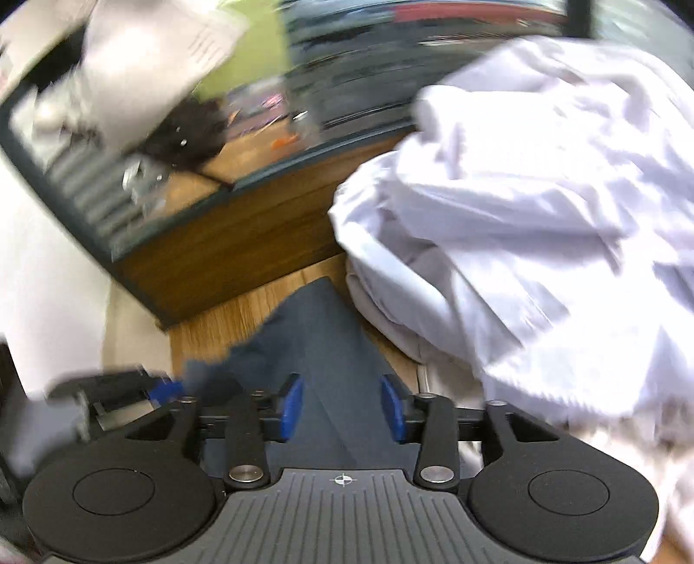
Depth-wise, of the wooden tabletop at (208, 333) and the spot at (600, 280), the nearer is the spot at (600, 280).
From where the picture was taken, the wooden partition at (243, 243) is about 32.7 centimeters away.
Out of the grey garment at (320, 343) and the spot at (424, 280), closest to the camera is the spot at (424, 280).
